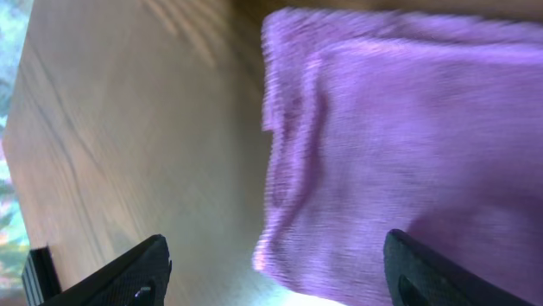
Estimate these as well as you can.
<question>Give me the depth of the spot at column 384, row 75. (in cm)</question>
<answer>10.6 centimeters</answer>
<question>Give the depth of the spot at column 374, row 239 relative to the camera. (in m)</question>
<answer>0.118 meters</answer>
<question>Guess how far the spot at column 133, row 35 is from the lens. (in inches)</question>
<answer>11.6 inches</answer>
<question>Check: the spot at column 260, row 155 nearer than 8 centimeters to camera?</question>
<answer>No</answer>
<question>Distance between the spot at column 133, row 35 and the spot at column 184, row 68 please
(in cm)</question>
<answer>10.3 centimeters</answer>
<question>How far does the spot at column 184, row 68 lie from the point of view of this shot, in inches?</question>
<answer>9.5 inches</answer>
